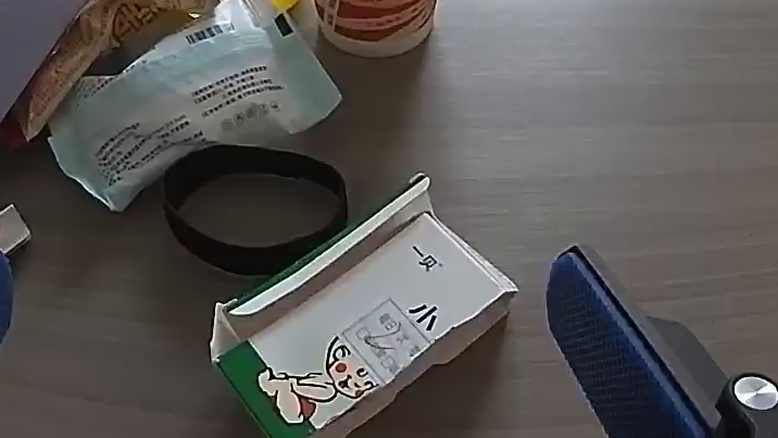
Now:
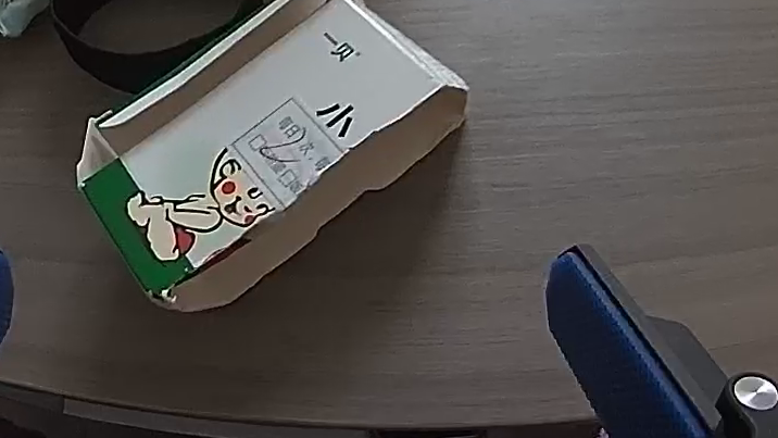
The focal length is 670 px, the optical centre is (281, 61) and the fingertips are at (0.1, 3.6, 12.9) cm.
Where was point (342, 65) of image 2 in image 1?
[428, 274]
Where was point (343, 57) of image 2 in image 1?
[428, 267]
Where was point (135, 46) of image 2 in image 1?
[244, 238]
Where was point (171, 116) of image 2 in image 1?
[290, 309]
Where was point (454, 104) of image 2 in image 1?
[508, 302]
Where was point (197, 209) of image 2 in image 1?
[316, 384]
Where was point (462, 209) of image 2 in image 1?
[509, 379]
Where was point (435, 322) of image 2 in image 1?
out of view
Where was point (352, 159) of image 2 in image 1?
[435, 347]
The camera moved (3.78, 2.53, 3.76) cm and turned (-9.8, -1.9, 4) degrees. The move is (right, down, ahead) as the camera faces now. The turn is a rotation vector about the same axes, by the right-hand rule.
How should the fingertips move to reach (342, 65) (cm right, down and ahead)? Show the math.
Same point in image 1: (428, 274)
Lens distortion: too large to triangulate
Depth ≈ 15.1 cm
Right of the camera = (x - centre x) · depth / focal length = (342 - 281) · 15.1 / 670 = 1.4 cm
Down from the camera = (y - centre y) · depth / focal length = (65 - 61) · 15.1 / 670 = 0.1 cm
From the fingertips = (right, down, depth) - fingertips = (1.4, 0.1, 15.1) - (0.1, 3.6, 12.9) = (1.3, -3.5, 2.2) cm
Would closing now pinch that exact spot? no
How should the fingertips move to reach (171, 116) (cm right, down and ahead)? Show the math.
Same point in image 1: (290, 309)
Lens distortion: small
Without the rotation = (290, 309) rotated by (9.8, 1.9, -4) degrees = (324, 184)
Shift in x = 324 - 171 = 153 px
Pixels from centre = 324 - 281 = 43 px
Depth = (focal length · move right - pixels from centre · move ahead) / shift = (670 · 3.78 - 43 · 3.76) / 153 = (2532.6 - 161.68) / 153 = 2370.92 / 153 = 15.5 cm
Right of the camera = (x - centre x) · depth / focal length = (171 - 281) · 15.5 / 670 = -2.5 cm
Down from the camera = (y - centre y) · depth / focal length = (116 - 61) · 15.5 / 670 = 1.3 cm
From the fingertips = (right, down, depth) - fingertips = (-2.5, 1.3, 15.5) - (0.1, 3.6, 12.9) = (-2.6, -2.3, 2.6) cm
Would closing now pinch that exact spot? no
